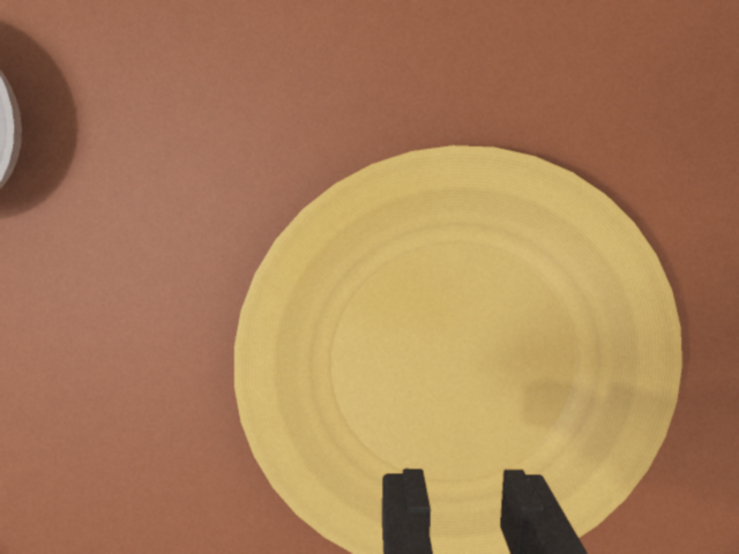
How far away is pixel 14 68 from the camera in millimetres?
266

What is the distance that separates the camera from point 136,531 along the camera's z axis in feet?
1.01

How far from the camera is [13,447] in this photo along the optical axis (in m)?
0.30

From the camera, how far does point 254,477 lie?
0.30 meters

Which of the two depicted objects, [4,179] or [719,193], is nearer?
[4,179]

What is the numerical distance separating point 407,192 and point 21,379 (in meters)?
0.23

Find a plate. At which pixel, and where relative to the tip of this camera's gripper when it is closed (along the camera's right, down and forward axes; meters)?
(456, 346), offset (0.016, -0.035, 0.109)

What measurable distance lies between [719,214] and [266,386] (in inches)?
9.68

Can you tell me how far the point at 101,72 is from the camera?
26.6cm

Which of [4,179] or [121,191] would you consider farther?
[121,191]

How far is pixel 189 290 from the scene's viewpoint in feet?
0.93

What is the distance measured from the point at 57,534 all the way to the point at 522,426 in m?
0.26

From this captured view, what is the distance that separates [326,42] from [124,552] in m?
0.29

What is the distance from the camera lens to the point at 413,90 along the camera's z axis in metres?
0.27

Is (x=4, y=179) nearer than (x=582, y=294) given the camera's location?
Yes

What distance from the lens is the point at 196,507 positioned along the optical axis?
0.999 feet

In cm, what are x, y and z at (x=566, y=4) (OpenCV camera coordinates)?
(9.4, -13.0, 26.2)

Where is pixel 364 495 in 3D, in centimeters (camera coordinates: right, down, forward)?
(-0.3, 11.6, 29.2)
